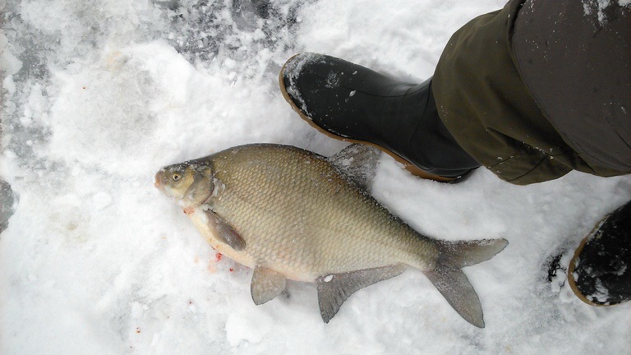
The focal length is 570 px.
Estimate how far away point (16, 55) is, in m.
0.858
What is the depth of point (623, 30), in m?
0.437
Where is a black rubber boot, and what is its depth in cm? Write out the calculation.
Pixel: (374, 112)
Endpoints: (283, 66), (479, 165)
Size in pixels = √((479 − 283)² + (165 − 66)²) = 220 px
Physical size ≈ 29.9 cm
Depth = focal length × physical size / size in pixels = 570 × 29.9 / 220 = 77.5 cm
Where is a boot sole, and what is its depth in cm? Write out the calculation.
Pixel: (349, 140)
Endpoints: (280, 90), (454, 181)
Size in pixels = √((454 − 280)² + (181 − 90)²) = 196 px
Physical size ≈ 27.6 cm
Depth = focal length × physical size / size in pixels = 570 × 27.6 / 196 = 80.3 cm
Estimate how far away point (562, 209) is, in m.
0.830
